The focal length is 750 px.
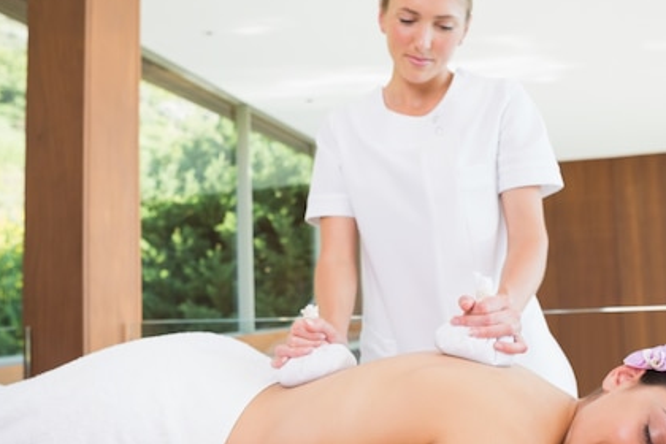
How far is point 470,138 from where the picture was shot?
1.71m

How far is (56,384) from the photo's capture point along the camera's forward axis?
136cm

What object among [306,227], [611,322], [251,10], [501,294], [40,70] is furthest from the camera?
[306,227]

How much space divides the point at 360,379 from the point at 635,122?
5778 mm

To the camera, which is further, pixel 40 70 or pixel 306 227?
pixel 306 227

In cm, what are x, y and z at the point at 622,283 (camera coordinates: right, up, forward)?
(288, -61, 730)

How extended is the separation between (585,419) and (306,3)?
3771mm

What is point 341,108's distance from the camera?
74.4 inches

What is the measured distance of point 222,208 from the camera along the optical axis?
20.9 ft

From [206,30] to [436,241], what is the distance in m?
3.65

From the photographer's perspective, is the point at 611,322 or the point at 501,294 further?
the point at 611,322

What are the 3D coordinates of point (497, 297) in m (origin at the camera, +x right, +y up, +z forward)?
(0.28, -0.13, 1.28)

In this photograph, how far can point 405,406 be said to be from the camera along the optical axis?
1179mm

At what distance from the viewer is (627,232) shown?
280 inches

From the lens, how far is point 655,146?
6.88m

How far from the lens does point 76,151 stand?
2.41 metres

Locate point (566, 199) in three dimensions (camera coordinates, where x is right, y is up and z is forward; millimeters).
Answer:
(2346, 230, 7402)

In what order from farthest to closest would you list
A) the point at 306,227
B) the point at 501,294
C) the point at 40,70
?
the point at 306,227 > the point at 40,70 > the point at 501,294

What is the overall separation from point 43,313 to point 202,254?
3597mm

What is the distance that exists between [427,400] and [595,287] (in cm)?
676

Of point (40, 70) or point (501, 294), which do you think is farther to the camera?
point (40, 70)

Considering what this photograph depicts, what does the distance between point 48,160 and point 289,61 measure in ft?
10.7

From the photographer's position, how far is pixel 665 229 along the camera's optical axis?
272 inches
